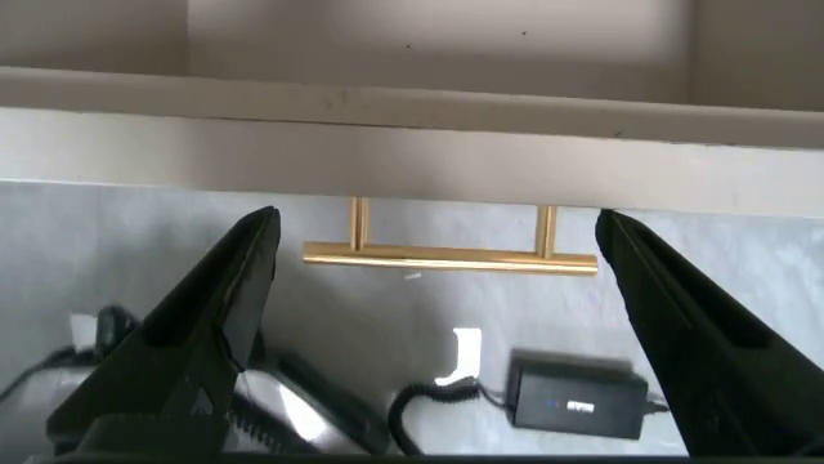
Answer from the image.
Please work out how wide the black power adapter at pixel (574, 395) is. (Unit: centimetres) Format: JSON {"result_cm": 12.4}
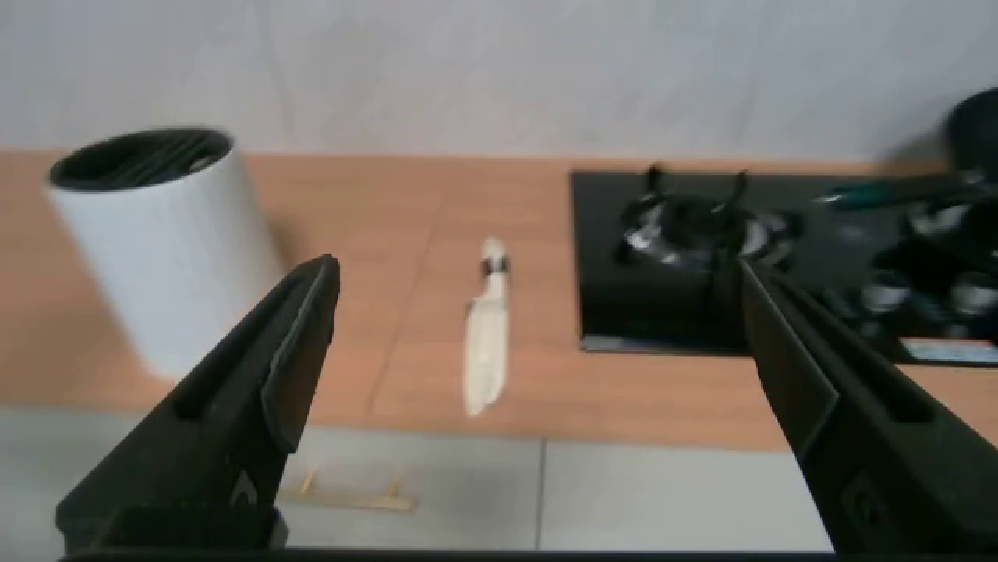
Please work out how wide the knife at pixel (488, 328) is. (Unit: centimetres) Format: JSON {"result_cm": 4.3}
